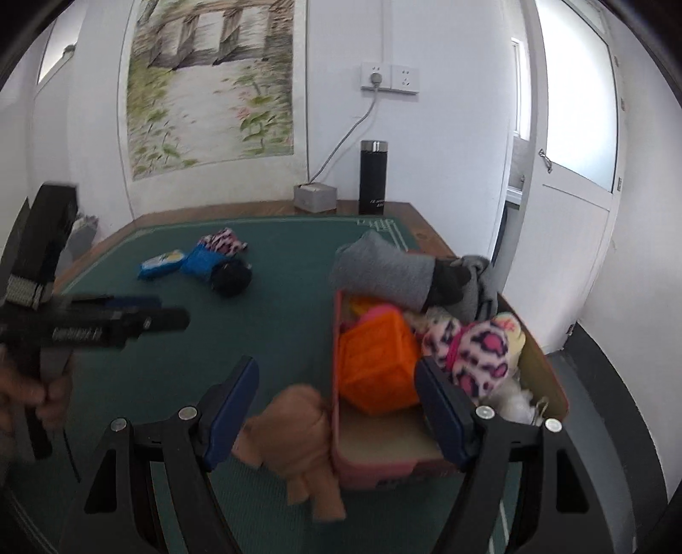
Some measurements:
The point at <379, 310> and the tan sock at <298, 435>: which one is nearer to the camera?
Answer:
The tan sock at <298, 435>, it seems.
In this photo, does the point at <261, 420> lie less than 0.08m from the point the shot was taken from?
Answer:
no
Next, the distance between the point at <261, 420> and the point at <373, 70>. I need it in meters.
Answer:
Looks like 0.820m.
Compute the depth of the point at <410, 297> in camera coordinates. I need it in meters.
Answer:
Maybe 0.216m.
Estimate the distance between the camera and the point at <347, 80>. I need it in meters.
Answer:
The point at <347, 80> sits about 0.583m away.
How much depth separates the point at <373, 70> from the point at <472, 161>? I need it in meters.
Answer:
by 0.156m
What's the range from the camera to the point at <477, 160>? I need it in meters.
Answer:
The camera is 0.689m from the point at <477, 160>.
